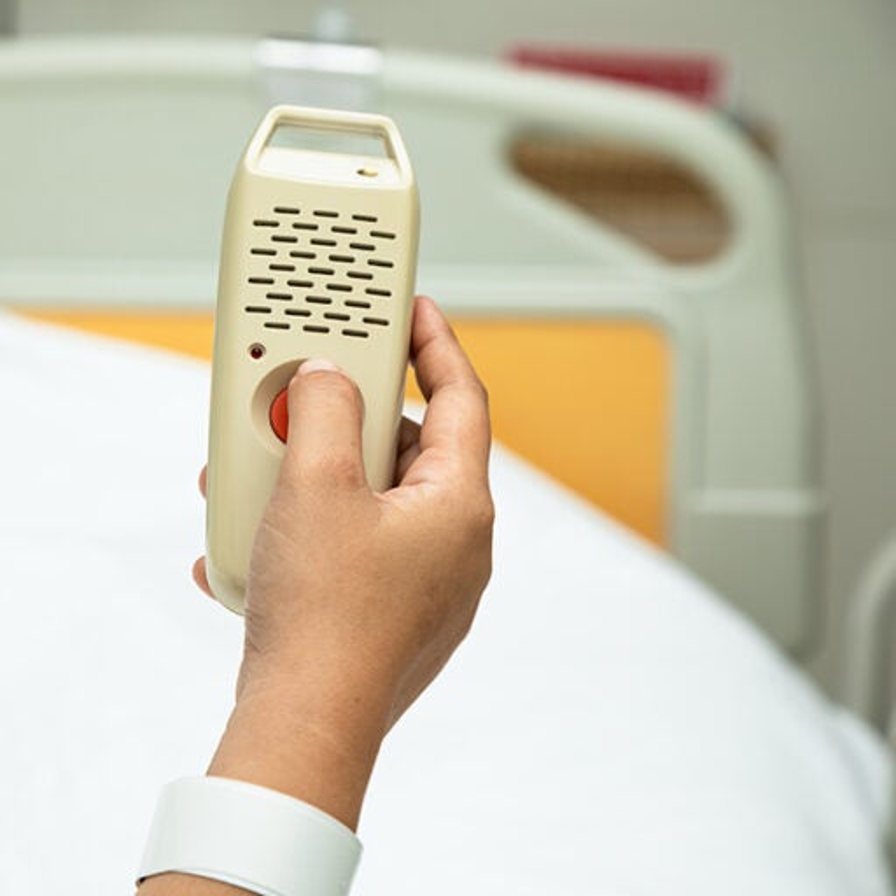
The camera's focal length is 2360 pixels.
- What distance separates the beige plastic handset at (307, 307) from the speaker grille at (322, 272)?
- 14 millimetres.
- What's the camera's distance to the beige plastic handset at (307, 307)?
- 789 millimetres.
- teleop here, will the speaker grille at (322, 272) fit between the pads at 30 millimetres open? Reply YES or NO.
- NO.
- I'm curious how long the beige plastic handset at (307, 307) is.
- 170 millimetres.
